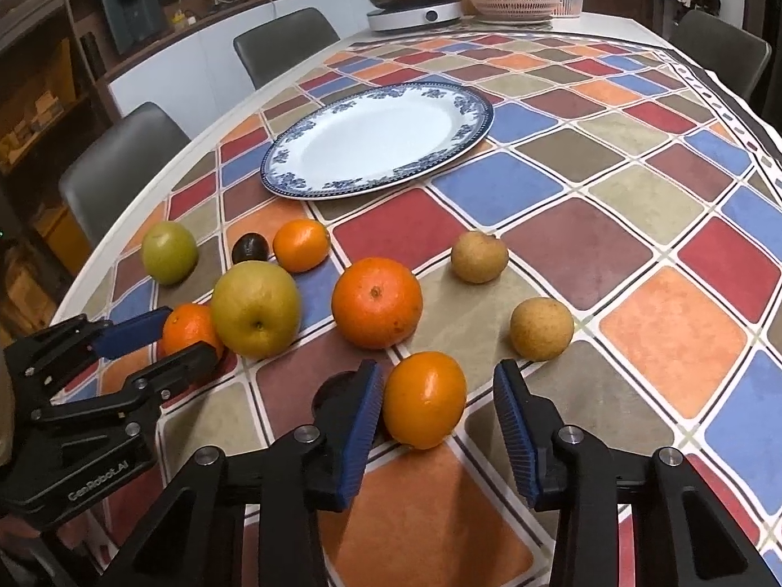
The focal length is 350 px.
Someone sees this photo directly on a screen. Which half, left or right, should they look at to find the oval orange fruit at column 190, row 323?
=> left
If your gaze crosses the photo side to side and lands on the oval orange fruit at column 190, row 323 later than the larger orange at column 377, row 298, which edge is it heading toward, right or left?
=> left
